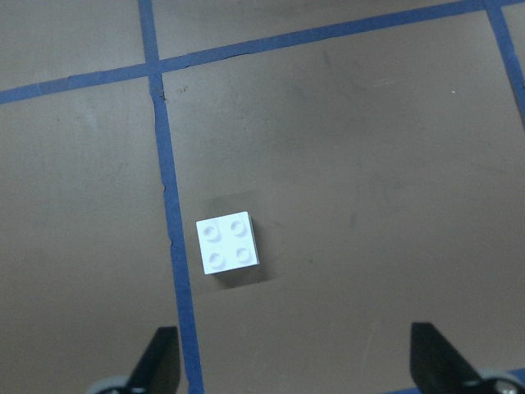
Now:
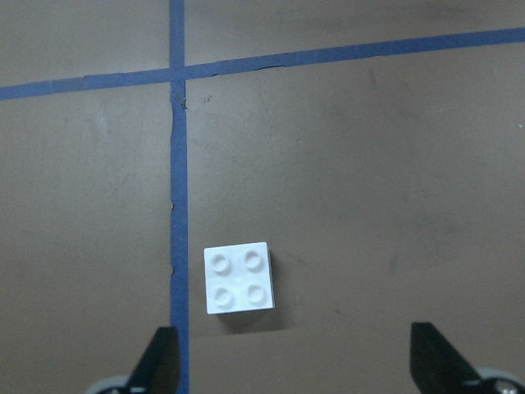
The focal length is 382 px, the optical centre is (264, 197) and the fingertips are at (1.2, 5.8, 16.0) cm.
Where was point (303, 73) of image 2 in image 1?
[266, 58]
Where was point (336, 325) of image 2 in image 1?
[311, 272]
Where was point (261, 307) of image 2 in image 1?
[248, 264]
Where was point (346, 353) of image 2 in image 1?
[320, 293]
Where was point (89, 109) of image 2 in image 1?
[78, 107]
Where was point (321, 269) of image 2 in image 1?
[294, 229]
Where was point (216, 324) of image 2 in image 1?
[213, 281]
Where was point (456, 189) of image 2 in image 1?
[401, 151]
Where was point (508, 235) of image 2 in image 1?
[444, 187]
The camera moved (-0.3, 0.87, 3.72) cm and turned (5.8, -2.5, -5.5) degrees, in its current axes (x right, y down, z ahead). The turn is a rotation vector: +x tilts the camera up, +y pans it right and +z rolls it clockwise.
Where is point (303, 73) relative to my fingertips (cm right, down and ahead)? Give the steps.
In image 1: (266, 58)
Lens distortion: small
Without the rotation = (266, 58) rotated by (-5.8, 2.5, 5.5) degrees = (293, 102)
Parallax in y = 102 - 73 = 29 px
Pixels from centre = 102 - 197 = -95 px
Depth = (focal length * move down - pixels from centre * move ahead) / parallax = (382 * 0.87 - (-95) * 3.72) / 29 = (332.34 - (-353.4)) / 29 = 685.74 / 29 = 23.6 cm
Right of the camera = (x - centre x) * depth / focal length = (303 - 264) * 23.6 / 382 = 2.4 cm
Down from the camera = (y - centre y) * depth / focal length = (73 - 197) * 23.6 / 382 = -7.7 cm
Offset = (right, down, depth) - fingertips = (2.4, -7.7, 23.6) - (1.2, 5.8, 16.0) = (1.2, -13.5, 7.6) cm
Would closing now pinch that exact spot? no
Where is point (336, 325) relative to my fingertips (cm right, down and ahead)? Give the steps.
In image 1: (311, 272)
Lens distortion: small
Without the rotation = (311, 272) rotated by (-5.8, 2.5, 5.5) degrees = (320, 319)
Parallax in x = 320 - 336 = -16 px
Pixels from centre = 320 - 264 = 56 px
Depth = (focal length * move right - pixels from centre * move ahead) / parallax = (382 * (-0.3) - 56 * 3.72) / (-16) = (-114.6 - 208.32) / (-16) = -322.92 / (-16) = 20.2 cm
Right of the camera = (x - centre x) * depth / focal length = (336 - 264) * 20.2 / 382 = 3.8 cm
Down from the camera = (y - centre y) * depth / focal length = (325 - 197) * 20.2 / 382 = 6.8 cm
Offset = (right, down, depth) - fingertips = (3.8, 6.8, 20.2) - (1.2, 5.8, 16.0) = (2.6, 1.0, 4.2) cm
Would closing now pinch that exact spot? no
